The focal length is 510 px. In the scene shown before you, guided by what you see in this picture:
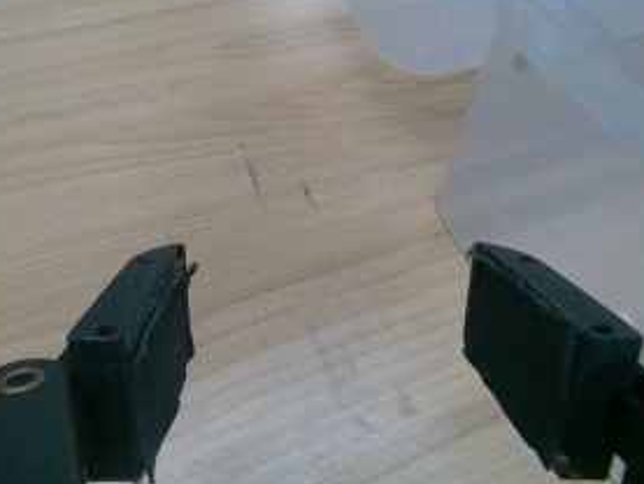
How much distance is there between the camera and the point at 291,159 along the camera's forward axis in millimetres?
240

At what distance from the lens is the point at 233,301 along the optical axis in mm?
194

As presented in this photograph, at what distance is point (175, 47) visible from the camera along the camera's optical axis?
0.926 ft

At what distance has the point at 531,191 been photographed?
172 mm

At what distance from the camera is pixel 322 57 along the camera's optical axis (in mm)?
287

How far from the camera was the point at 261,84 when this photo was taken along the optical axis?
269 millimetres

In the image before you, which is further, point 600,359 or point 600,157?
point 600,157

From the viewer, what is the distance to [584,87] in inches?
5.29

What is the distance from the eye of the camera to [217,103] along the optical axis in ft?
0.846

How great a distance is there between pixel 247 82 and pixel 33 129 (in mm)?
111

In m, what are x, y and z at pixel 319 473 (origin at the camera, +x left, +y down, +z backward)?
(0.001, 0.074, -0.161)

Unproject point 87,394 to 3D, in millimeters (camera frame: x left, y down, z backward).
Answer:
(33, 21, -68)

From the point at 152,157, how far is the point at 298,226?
0.079 meters

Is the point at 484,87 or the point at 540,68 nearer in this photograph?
the point at 540,68

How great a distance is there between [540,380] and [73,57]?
28.6 centimetres

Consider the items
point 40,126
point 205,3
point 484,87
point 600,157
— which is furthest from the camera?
point 205,3

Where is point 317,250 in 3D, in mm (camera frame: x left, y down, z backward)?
(2, 3, -211)

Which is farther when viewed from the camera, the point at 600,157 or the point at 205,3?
the point at 205,3

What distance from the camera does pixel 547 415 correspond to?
8.0cm

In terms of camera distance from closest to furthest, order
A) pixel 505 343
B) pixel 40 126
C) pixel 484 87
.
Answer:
pixel 505 343
pixel 484 87
pixel 40 126

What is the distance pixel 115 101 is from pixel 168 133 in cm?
3.9

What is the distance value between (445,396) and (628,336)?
0.378 ft
